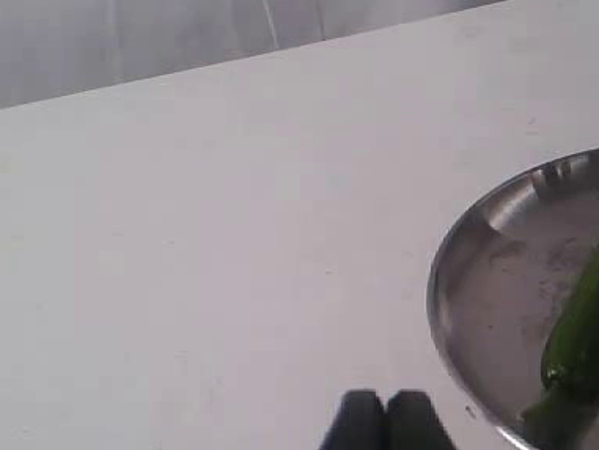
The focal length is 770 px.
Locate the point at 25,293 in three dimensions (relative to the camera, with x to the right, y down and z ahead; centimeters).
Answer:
(-14.7, 3.7, 43.7)

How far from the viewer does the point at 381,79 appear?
600mm

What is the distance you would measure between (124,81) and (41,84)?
0.240ft

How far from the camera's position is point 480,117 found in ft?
1.693

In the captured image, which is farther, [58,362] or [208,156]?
[208,156]

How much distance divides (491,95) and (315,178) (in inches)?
5.83

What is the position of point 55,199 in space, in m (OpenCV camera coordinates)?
(-0.159, -0.017, 0.532)

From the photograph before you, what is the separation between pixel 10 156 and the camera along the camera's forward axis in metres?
0.605

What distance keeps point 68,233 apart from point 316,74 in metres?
0.247

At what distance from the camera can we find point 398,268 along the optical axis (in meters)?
0.395

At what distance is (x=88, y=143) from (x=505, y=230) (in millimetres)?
341

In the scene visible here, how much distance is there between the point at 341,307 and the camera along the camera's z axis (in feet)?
1.235

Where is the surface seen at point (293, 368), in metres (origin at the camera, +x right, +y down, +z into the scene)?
(-0.003, 0.064, 0.346)

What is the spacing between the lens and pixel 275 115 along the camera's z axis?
1.921 feet

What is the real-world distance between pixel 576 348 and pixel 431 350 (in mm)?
65

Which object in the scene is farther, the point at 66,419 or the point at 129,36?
the point at 129,36

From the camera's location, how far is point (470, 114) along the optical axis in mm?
521

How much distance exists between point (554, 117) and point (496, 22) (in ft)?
0.594

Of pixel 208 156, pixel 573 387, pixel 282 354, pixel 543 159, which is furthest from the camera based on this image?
pixel 208 156

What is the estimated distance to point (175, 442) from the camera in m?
0.321

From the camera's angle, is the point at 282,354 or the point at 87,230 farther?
the point at 87,230

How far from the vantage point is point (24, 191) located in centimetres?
54.9

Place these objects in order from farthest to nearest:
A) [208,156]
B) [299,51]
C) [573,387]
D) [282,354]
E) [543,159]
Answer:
1. [299,51]
2. [208,156]
3. [543,159]
4. [282,354]
5. [573,387]
